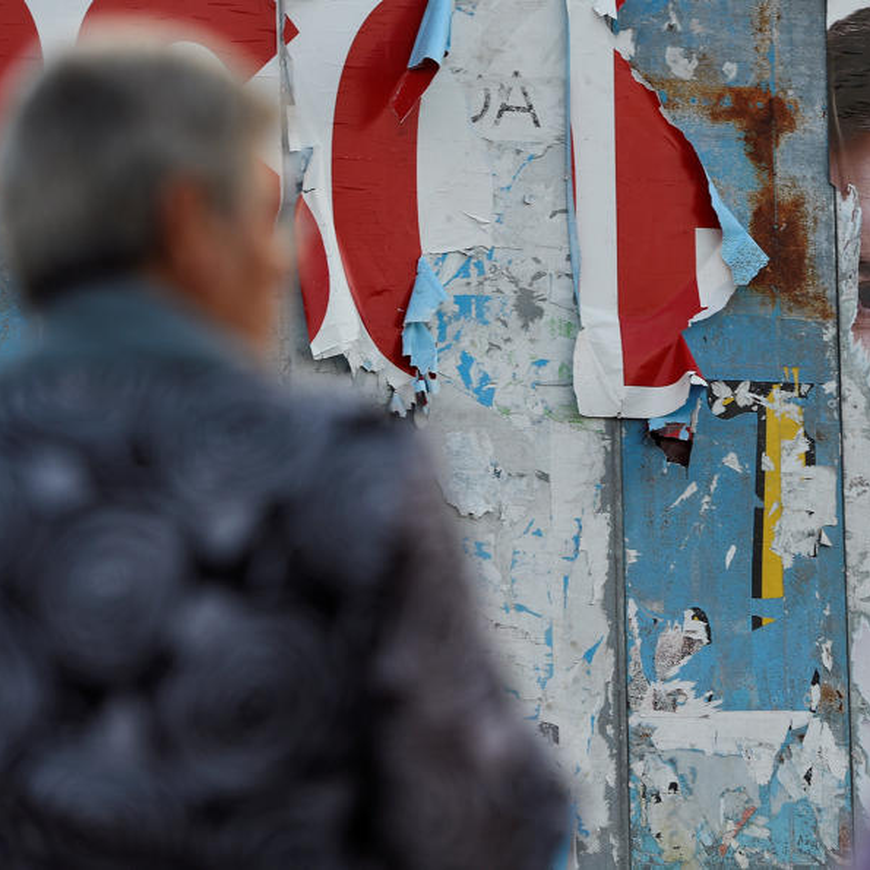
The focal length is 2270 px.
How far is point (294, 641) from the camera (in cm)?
160.0
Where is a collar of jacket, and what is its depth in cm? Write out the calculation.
Location: (130, 328)
Endpoints: (43, 319), (247, 351)
Size in the image = √((247 − 43)² + (351 − 319)²) = 206 px
Real size ≈ 15.0 cm
Depth = focal length × real size ÷ size in the image = 2270 × 15.0 ÷ 206 = 165.3 cm
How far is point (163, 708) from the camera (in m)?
1.593
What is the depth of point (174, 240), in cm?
165.0
